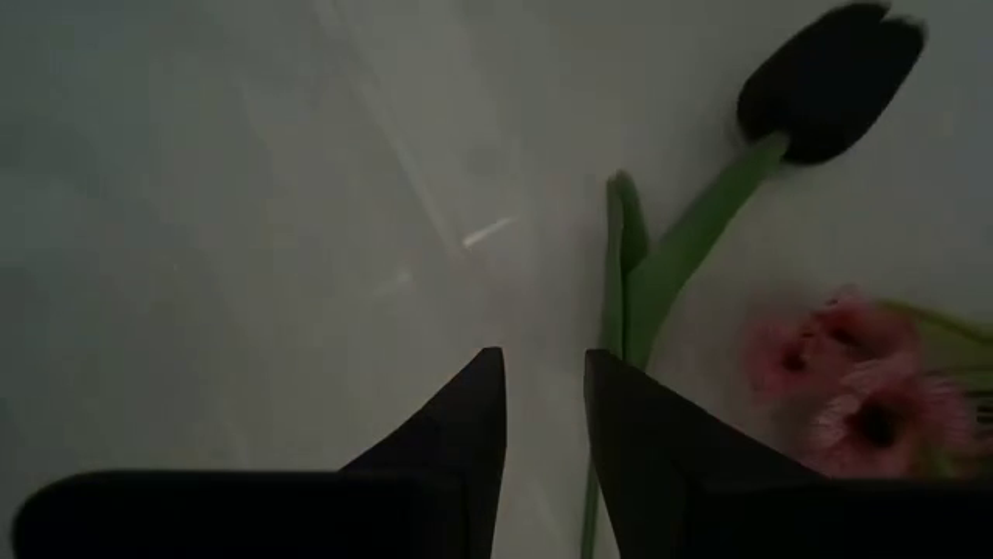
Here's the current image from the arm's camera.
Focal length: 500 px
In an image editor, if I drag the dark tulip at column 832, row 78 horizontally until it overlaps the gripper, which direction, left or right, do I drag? Left.
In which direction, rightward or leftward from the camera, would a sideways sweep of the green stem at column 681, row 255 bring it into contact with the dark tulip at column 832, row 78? Rightward.
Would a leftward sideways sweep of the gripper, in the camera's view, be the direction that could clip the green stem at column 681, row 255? No.
